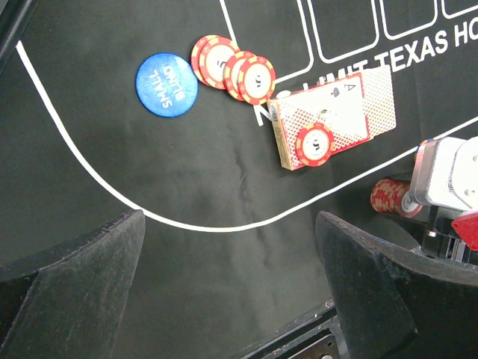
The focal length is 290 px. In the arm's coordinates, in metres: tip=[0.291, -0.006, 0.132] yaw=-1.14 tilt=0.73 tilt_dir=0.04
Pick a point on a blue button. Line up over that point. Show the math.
Blue button: pixel (166, 81)
Spot straight below the gripper: (187, 175)
Error right in the image: about -0.016 m
Error up in the image: about 0.078 m
Image right, in the arm's axes = (cos(yaw), sin(yaw)) = (cos(-1.14), sin(-1.14)) = (0.418, -0.909)
Image up, in the arm's axes = (-sin(yaw), cos(yaw)) = (0.909, 0.418)
Move = error right * image right + error up * image up = -0.016 * (0.418, -0.909) + 0.078 * (0.909, 0.418) = (0.064, 0.047) m
Goal = tip + move = (0.291, -0.006) + (0.064, 0.047) = (0.355, 0.041) m
Distance to move = sqrt(0.064^2 + 0.047^2) = 0.079 m
Lined up before the move (within 0.02 m)? 0.079 >= 0.02, so no
